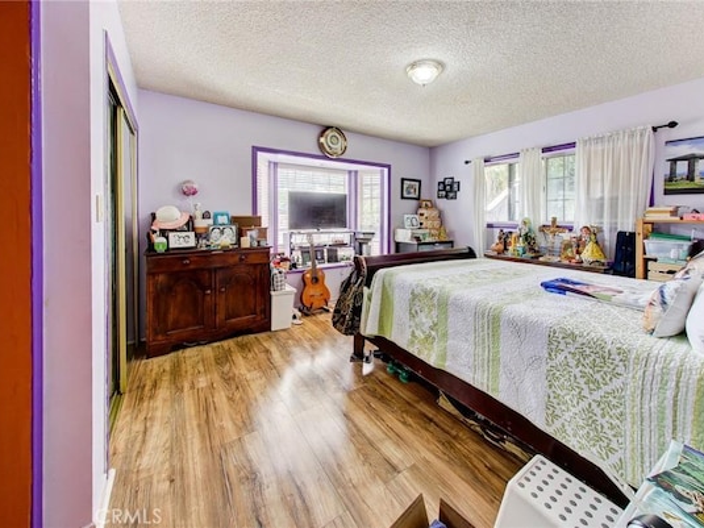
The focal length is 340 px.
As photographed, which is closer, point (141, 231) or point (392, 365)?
point (392, 365)

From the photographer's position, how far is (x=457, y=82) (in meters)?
2.82

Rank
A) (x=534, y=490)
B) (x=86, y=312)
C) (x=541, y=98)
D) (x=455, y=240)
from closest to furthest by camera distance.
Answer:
(x=534, y=490)
(x=86, y=312)
(x=541, y=98)
(x=455, y=240)

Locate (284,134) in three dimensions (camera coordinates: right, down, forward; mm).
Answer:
(-760, -1479, 3928)

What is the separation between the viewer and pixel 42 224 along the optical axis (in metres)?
0.96

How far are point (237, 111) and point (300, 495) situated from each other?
352 centimetres

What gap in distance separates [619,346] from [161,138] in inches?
148

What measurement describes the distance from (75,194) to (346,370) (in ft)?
6.54

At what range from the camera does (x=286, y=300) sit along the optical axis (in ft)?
11.8

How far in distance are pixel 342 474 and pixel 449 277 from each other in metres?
1.30

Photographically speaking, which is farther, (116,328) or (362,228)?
(362,228)

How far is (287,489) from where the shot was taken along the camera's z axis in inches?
57.9

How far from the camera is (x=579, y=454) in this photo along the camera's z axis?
1231 millimetres

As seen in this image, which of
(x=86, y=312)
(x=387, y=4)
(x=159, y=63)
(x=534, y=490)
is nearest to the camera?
(x=534, y=490)

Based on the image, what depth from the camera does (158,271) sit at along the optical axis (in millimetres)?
2895

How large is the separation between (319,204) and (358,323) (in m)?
2.58

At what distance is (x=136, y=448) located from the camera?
68.2 inches

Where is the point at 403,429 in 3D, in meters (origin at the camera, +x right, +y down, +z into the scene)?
(0.29, 0.92, 1.87)

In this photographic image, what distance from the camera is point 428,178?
5.37m

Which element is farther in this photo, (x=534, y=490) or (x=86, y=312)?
(x=86, y=312)

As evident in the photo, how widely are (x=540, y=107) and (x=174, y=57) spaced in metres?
3.36

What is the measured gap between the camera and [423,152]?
526cm

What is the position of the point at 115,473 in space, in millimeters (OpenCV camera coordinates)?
(-1050, 932, 1553)
